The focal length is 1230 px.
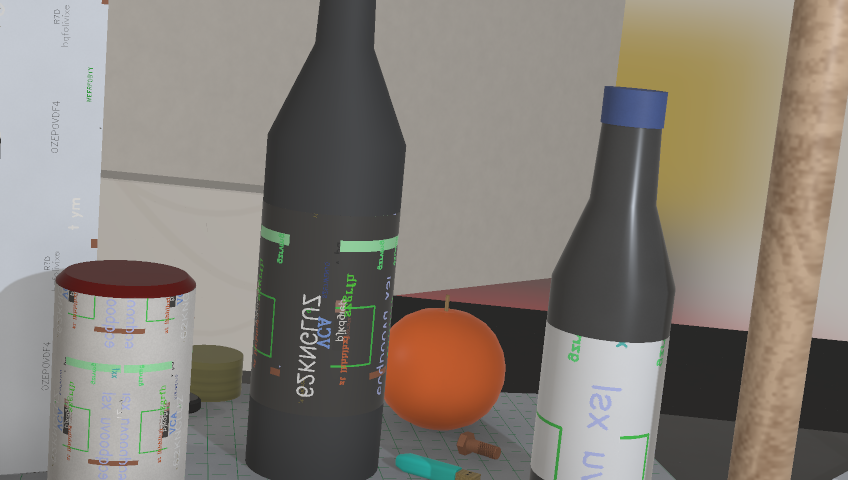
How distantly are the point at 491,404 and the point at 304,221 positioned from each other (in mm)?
197

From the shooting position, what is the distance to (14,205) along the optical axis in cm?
61.9

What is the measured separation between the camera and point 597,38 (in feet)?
19.066

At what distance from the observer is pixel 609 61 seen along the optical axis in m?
5.905

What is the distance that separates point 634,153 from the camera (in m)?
0.572

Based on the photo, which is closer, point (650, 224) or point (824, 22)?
point (824, 22)

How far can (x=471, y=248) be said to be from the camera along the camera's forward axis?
5487 millimetres

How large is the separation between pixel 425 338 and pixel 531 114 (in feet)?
16.102

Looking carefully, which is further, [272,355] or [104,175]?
[104,175]

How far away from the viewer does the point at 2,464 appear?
64.2cm

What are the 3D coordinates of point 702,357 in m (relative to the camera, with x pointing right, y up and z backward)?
(1.053, -0.444, -4.640)

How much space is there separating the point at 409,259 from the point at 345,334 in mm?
4581

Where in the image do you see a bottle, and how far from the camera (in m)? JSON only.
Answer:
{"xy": [609, 310], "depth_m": 0.570}

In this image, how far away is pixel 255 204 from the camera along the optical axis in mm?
2921

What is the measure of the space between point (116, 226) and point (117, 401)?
2457 millimetres

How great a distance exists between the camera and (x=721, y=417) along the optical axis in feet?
12.785

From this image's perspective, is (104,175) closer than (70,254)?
No

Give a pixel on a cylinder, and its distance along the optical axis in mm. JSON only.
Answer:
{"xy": [216, 373], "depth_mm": 792}

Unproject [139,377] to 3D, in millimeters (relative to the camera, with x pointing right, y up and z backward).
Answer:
(-132, -64, -569)
